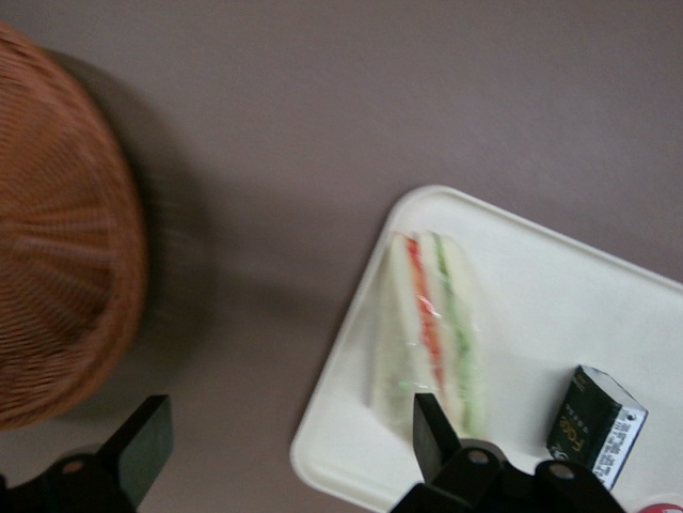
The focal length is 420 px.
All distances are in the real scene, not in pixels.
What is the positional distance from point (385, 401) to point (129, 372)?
0.214 m

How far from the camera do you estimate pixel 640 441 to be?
0.328 meters

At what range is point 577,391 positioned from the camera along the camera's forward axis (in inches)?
12.03

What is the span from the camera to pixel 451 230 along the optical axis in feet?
0.980

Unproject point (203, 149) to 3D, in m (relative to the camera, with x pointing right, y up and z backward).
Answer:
(-0.102, 0.082, -0.299)

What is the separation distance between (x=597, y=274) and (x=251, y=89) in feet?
0.922

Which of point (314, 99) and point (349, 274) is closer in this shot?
point (314, 99)

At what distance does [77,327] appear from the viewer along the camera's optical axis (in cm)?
32.2

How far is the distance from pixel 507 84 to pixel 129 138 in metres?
0.269

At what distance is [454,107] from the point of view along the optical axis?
11.10 inches

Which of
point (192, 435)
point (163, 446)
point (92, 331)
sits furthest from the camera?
point (192, 435)

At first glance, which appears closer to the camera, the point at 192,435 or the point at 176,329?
the point at 176,329

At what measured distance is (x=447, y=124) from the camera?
0.934 ft

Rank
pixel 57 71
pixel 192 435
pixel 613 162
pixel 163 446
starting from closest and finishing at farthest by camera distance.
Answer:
pixel 163 446, pixel 57 71, pixel 613 162, pixel 192 435

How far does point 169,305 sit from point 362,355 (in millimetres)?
158

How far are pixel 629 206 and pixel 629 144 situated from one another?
42mm

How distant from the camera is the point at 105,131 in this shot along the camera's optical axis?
0.252m

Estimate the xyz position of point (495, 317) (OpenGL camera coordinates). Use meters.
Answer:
(0.114, -0.042, -0.312)

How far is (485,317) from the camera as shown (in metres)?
0.312

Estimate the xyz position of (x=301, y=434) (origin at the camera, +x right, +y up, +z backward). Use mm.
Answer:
(-35, -141, -337)

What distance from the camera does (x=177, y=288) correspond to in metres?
0.325

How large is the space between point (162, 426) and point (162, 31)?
0.874 ft
